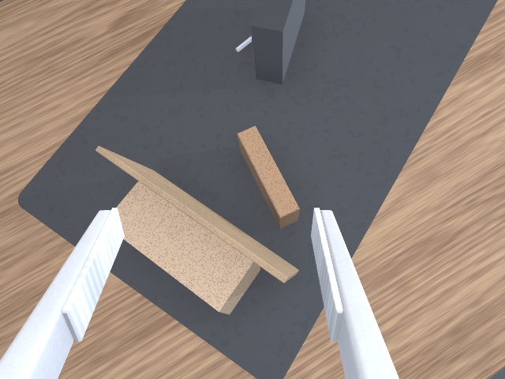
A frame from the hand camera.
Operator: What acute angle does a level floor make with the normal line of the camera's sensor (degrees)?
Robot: 70°
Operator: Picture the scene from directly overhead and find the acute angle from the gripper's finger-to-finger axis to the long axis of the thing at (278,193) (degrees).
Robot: 65°
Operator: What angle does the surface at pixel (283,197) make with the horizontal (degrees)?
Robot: 0°
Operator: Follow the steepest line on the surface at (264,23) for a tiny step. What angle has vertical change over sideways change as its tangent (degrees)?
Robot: 0°
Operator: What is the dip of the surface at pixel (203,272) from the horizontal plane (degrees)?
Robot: 0°
